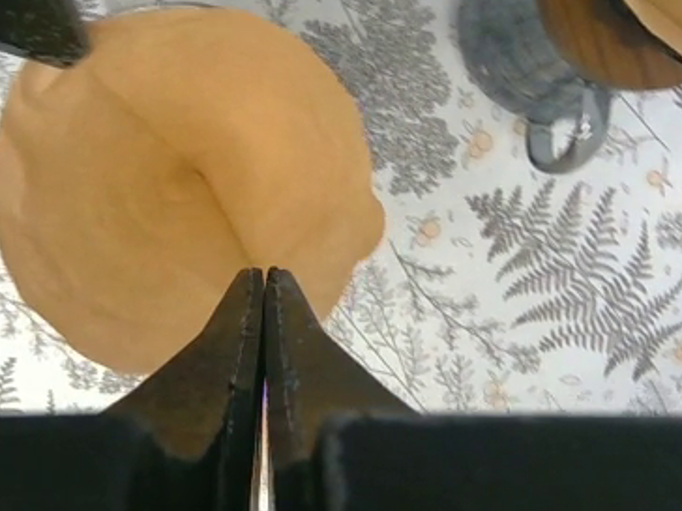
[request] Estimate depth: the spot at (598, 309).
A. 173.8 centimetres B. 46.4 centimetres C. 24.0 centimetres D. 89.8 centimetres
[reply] B
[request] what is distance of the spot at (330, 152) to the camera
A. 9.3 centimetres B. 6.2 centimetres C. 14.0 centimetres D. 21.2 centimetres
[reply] D
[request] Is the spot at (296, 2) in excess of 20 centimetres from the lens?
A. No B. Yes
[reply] B
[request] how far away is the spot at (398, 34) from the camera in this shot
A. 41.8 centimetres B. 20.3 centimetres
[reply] A
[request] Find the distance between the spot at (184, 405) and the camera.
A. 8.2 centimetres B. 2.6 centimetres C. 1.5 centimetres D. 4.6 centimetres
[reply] A
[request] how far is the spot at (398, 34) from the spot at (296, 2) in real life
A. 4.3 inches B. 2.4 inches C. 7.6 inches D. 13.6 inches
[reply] B
